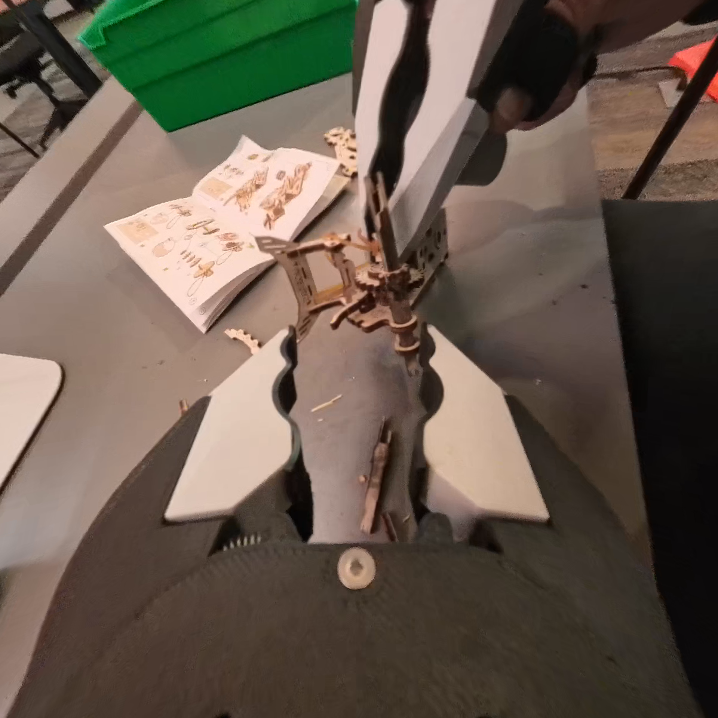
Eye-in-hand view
Distance between the white rounded board near (26, 396) and the open instruction booklet near (229, 233) please
Give it in cm.

21.8 cm

Need to know the nearer one: the surface at (577, 46) or the open instruction booklet near (229, 233).

The surface at (577, 46)

what is the distance from camera to the green plastic bin near (221, 57) minus the distance to the surface at (713, 588)
Give it in cm.

21.7 cm

The wooden model near (365, 283) is how far from the camera? Give it in cm.

13.8 cm

